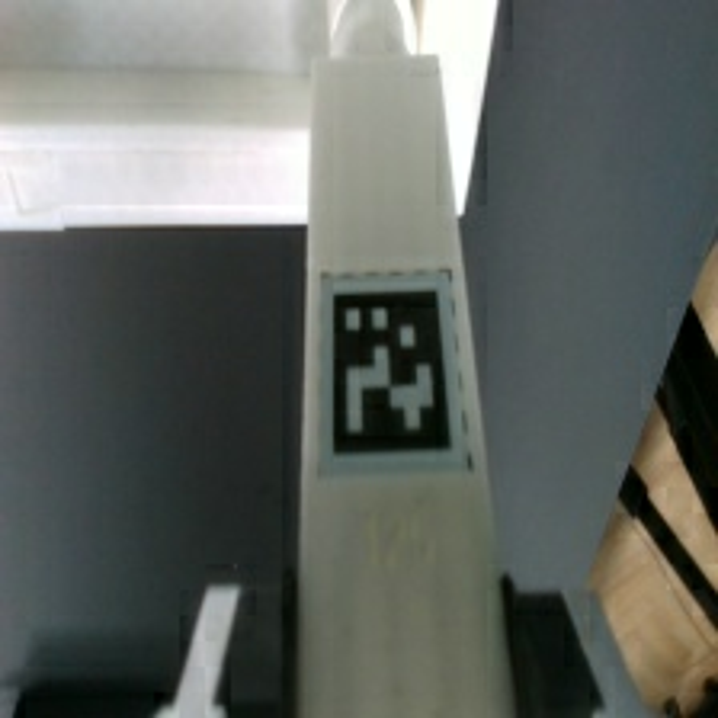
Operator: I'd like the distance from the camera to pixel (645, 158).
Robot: About 26.9 cm
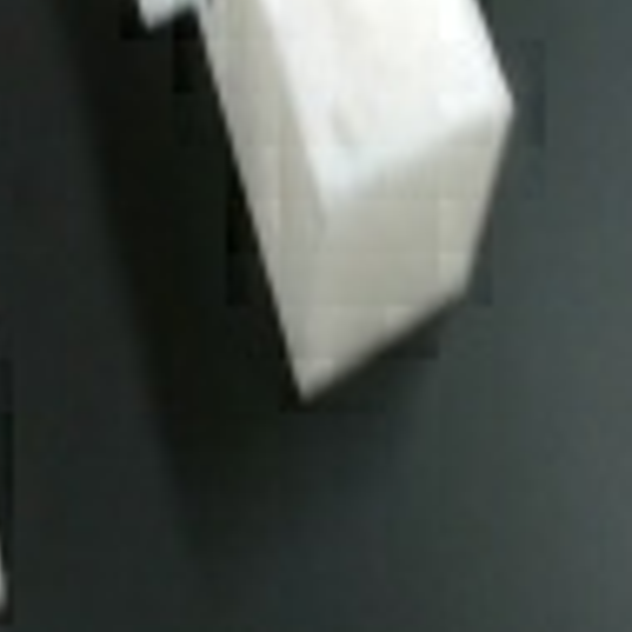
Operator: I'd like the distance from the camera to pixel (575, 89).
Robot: About 18.9 cm
